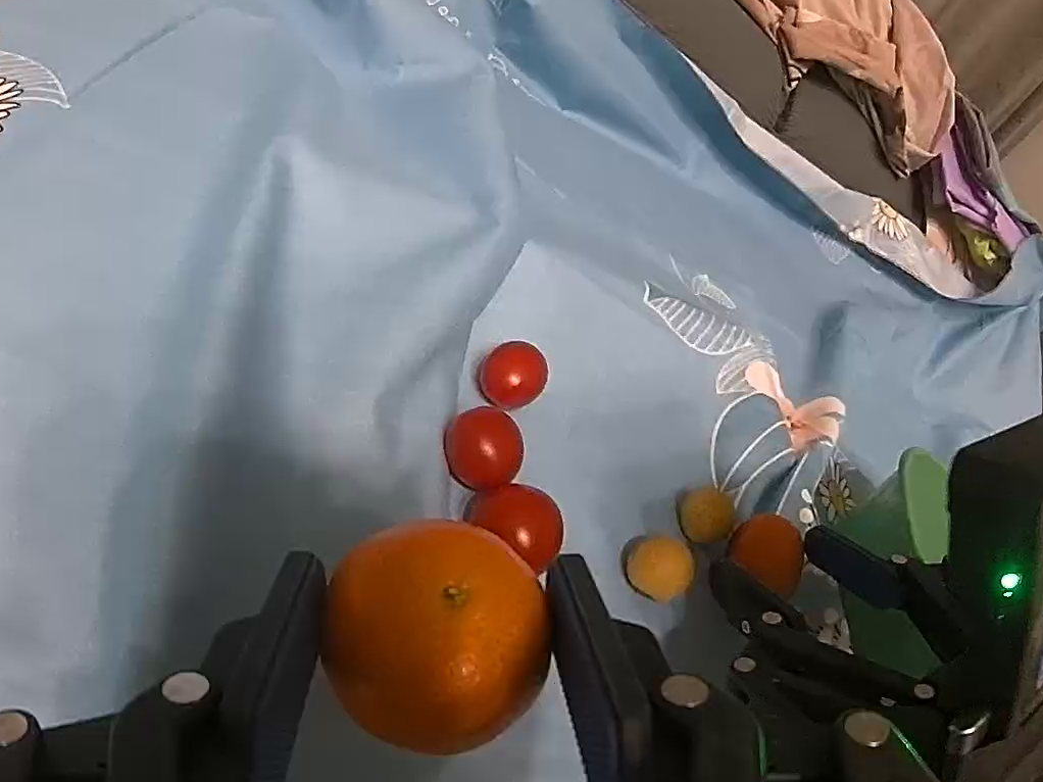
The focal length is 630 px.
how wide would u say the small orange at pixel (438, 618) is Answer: About 0.039 metres, judging by the image.
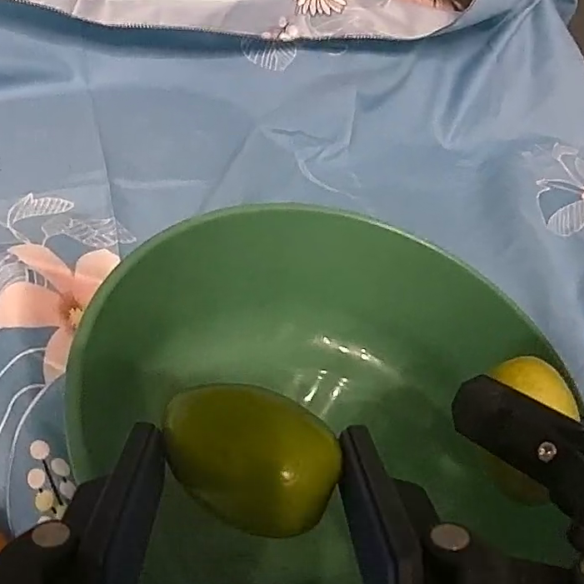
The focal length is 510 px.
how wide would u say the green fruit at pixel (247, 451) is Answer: About 0.043 metres, judging by the image.
